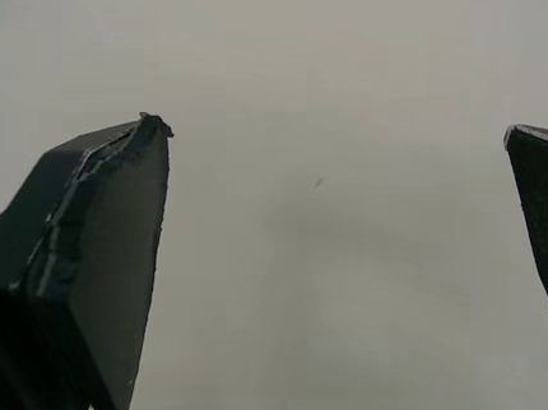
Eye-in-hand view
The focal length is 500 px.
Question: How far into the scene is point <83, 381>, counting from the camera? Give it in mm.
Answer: 65 mm

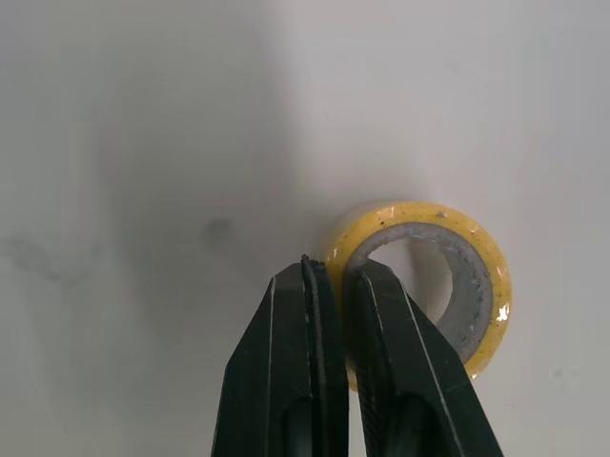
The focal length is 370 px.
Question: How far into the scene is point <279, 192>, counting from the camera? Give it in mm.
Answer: 101 mm

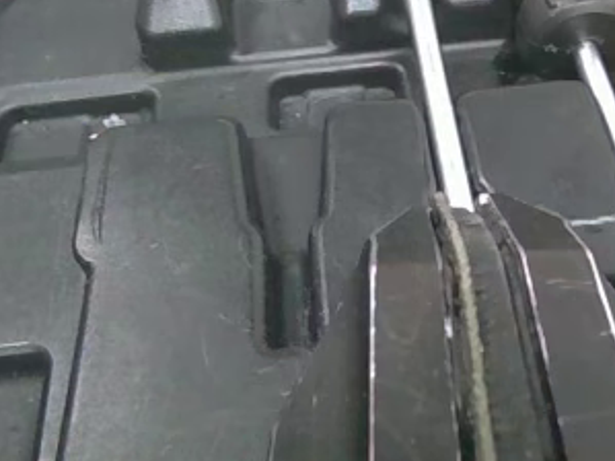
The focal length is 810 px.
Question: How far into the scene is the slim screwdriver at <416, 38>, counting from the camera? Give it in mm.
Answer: 138 mm

